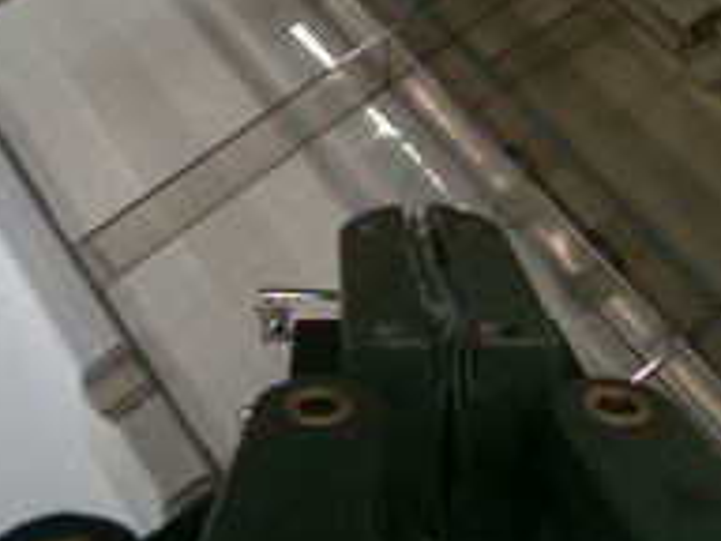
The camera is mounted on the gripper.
* **point <227, 13> depth from viewpoint:** 21 cm.
* **depth at point <80, 482>:** 16 cm.
* **deeper object, point <182, 9> vs point <486, 433>:** Point <182, 9>.
* **distance camera to point <31, 287>:** 18 cm.
* **point <636, 155> vs point <580, 437> farther:** Point <636, 155>.
